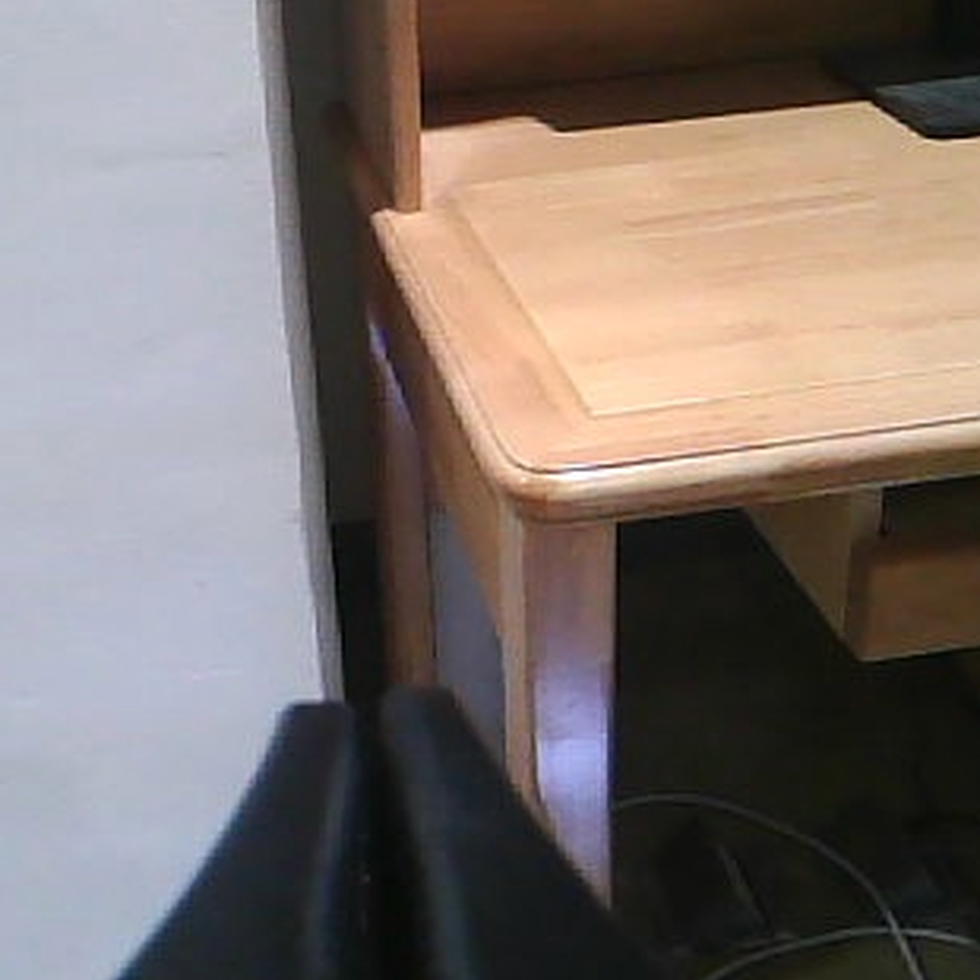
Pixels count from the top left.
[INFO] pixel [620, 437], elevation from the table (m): 0.00
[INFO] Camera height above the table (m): 0.29
